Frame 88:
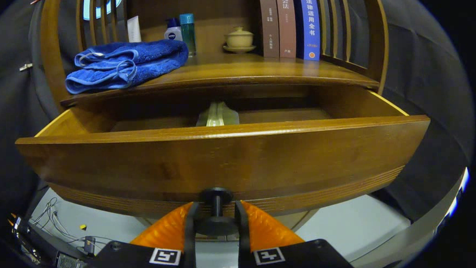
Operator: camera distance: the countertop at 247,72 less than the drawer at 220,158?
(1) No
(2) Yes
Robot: (1)
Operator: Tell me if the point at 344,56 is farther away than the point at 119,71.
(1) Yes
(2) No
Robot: (1)
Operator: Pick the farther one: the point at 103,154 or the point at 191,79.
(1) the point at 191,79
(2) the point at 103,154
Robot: (1)
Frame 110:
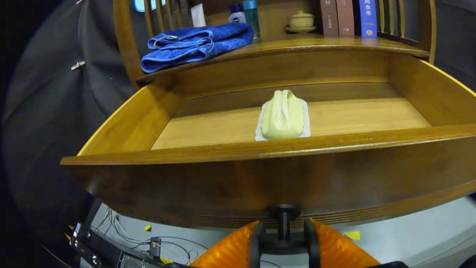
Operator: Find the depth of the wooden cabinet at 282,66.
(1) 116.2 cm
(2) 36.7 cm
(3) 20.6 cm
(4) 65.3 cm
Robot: (2)
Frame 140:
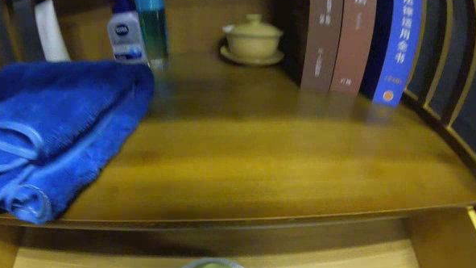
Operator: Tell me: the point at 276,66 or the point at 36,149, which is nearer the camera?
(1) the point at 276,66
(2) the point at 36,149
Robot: (2)
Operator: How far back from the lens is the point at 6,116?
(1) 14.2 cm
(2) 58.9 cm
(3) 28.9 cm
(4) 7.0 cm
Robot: (1)
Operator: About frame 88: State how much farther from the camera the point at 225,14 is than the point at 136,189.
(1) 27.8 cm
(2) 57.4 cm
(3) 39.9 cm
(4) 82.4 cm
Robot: (1)
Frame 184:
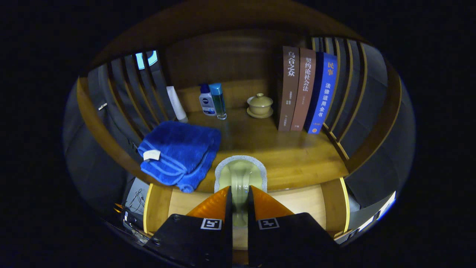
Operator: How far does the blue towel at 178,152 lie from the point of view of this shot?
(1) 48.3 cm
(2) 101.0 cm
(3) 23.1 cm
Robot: (3)
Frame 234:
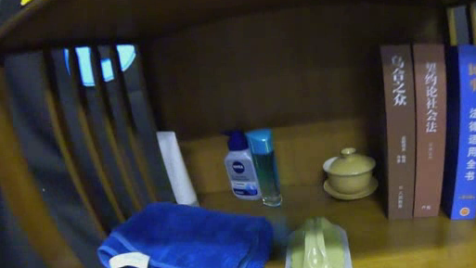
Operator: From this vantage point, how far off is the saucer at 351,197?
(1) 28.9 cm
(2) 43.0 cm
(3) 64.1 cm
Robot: (2)
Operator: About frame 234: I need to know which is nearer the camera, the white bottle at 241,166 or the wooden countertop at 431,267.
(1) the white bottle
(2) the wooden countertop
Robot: (2)
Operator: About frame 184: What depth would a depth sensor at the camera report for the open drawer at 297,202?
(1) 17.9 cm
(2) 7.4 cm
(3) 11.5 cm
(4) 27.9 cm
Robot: (4)
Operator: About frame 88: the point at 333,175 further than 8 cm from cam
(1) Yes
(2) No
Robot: (1)
